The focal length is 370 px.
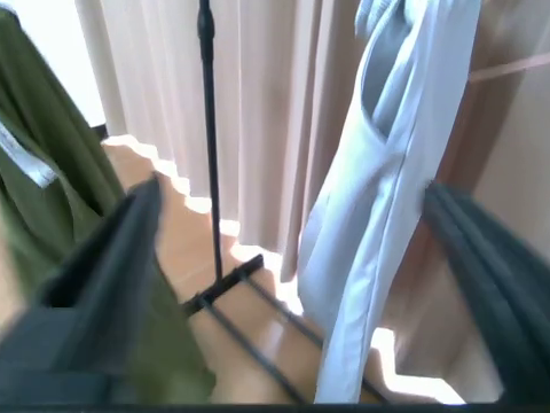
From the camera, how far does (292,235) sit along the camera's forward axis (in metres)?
1.009

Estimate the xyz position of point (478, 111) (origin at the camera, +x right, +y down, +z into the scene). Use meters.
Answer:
(0.311, -0.144, 0.569)

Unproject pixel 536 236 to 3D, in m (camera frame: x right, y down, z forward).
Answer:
(0.409, 0.048, 0.581)

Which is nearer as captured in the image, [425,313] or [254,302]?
[425,313]

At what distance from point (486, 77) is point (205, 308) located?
946mm

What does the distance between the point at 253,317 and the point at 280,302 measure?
3.75 inches

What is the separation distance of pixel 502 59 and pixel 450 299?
0.498m

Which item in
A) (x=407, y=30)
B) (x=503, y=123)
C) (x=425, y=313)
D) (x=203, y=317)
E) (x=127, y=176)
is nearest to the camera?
(x=407, y=30)

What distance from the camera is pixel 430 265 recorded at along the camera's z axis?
769mm

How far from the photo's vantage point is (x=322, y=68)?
698mm

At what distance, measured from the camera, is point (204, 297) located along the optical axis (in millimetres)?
1173

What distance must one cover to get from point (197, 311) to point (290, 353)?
1.032 feet

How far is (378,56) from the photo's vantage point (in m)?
0.323

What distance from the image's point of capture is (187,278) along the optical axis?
123.3cm

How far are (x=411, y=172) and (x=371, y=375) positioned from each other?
33.59 inches

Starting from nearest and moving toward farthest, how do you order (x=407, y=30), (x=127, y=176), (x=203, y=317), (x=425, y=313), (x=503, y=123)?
1. (x=407, y=30)
2. (x=503, y=123)
3. (x=425, y=313)
4. (x=203, y=317)
5. (x=127, y=176)

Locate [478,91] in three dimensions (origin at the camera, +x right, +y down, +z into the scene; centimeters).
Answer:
(30.4, -17.2, 55.6)

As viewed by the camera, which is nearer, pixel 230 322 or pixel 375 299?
pixel 375 299

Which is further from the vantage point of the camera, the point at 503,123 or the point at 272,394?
the point at 272,394

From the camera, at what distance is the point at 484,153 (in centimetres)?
59.1

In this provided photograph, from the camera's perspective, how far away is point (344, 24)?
0.653 meters

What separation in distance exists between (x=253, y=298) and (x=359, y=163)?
91.6 centimetres

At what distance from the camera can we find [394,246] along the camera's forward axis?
1.168ft
